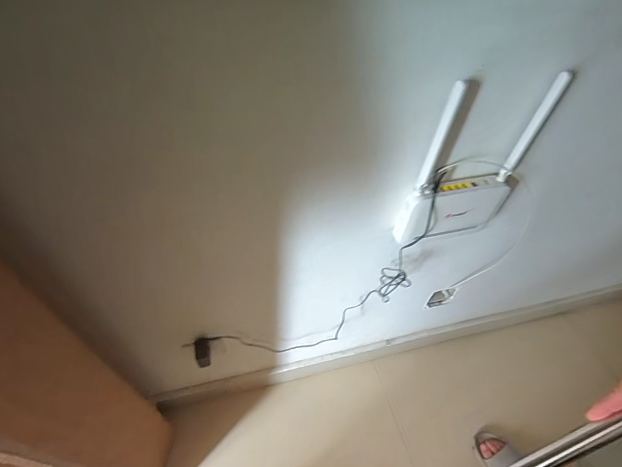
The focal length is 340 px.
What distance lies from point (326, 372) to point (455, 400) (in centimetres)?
52.4

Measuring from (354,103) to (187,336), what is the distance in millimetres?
610

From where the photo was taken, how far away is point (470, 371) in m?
1.33

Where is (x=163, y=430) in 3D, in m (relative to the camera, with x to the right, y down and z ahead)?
(-0.371, 0.497, 0.855)

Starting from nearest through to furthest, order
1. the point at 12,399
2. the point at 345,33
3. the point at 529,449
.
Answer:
the point at 345,33, the point at 12,399, the point at 529,449

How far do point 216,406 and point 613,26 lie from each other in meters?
1.26

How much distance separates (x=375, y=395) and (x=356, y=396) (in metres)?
0.07

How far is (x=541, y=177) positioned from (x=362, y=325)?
1.842 ft

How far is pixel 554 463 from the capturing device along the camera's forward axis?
37.9 centimetres

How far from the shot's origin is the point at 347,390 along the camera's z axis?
44.41 inches

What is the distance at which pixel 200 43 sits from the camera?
0.868ft

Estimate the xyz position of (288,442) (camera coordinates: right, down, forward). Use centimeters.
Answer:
(-6.8, 61.8, 100.1)

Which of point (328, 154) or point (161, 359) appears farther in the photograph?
point (161, 359)

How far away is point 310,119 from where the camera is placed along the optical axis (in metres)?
0.41

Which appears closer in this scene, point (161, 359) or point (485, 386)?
point (161, 359)

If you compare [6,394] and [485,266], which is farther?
[485,266]

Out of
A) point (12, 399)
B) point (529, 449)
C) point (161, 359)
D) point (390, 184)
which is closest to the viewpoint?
point (12, 399)

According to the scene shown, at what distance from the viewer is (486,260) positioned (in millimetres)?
870

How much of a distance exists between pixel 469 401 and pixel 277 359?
78.2 cm

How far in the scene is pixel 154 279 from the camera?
1.990ft

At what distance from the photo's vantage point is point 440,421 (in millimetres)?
1196

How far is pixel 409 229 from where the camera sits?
58.1cm

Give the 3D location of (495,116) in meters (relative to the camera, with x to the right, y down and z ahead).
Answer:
(0.274, -0.173, 0.502)
